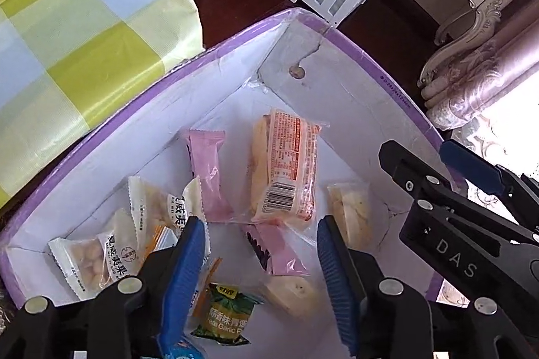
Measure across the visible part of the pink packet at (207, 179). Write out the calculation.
True size ~ 8.2 cm
Opposite edges: (203, 130), (212, 221)
Apparent size = sqrt((212 - 203)**2 + (221 - 130)**2) = 91 px
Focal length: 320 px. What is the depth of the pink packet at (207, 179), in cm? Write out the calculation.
Depth = focal length * true size / apparent size = 320 * 8.2 / 91 = 28.8 cm
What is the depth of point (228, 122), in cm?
32.8
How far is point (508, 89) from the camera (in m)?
0.810
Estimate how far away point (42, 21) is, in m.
0.151
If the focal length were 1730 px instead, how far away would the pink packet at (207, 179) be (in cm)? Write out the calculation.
Depth = focal length * true size / apparent size = 1730 * 8.2 / 91 = 155.9 cm
